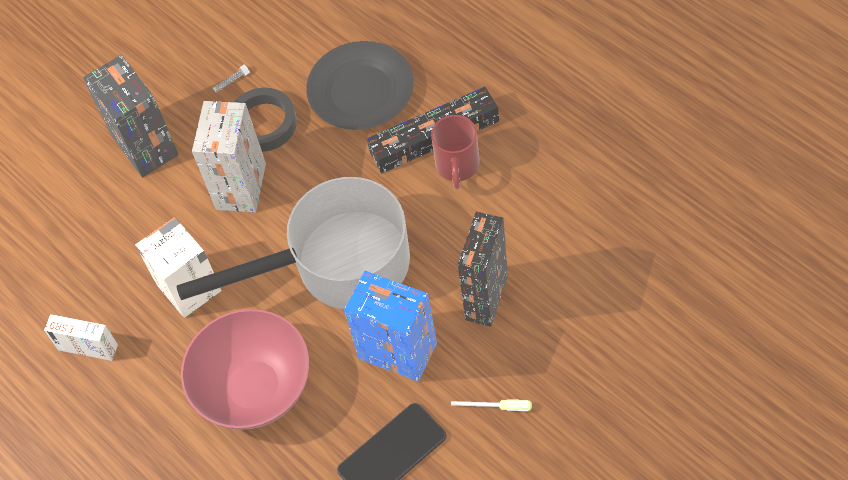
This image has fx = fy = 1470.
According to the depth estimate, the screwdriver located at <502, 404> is 7 feet from the camera.
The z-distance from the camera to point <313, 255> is 7 feet.
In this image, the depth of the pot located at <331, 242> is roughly 7 feet.
